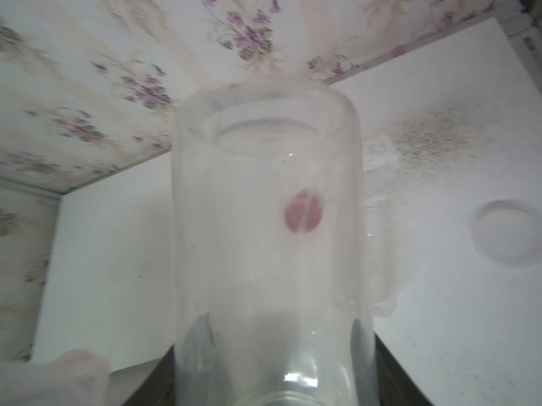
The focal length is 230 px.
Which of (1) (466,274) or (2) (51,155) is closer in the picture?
(1) (466,274)

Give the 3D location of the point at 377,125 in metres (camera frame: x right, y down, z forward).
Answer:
(0.178, -0.119, 0.367)

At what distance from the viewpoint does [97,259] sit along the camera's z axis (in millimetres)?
592

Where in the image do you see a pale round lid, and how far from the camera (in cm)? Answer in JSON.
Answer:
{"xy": [507, 233], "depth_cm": 26.3}

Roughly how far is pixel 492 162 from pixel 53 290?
976mm

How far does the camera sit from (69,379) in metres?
0.235

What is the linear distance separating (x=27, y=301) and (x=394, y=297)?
0.920 m

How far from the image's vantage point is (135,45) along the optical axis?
1.264 ft

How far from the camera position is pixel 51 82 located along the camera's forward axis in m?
0.435

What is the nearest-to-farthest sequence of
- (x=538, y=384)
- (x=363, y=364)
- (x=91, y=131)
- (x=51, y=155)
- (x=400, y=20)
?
1. (x=363, y=364)
2. (x=538, y=384)
3. (x=400, y=20)
4. (x=91, y=131)
5. (x=51, y=155)

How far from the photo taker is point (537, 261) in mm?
246

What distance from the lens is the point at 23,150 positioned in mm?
591

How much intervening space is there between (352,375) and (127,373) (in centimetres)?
30.7

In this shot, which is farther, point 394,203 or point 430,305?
point 394,203

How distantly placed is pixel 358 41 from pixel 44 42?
0.513m

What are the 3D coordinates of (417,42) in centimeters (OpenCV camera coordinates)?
(26.3, -26.7, 39.0)

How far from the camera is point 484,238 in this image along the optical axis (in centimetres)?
27.2

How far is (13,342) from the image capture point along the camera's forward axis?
2.058 feet
